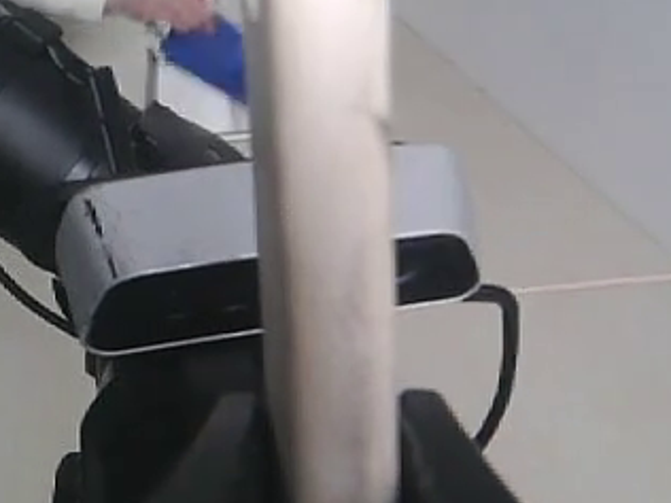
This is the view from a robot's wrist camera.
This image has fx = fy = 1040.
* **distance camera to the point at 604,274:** 35.2 inches
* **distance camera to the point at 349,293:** 3.4 inches
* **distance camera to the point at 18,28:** 10.2 inches
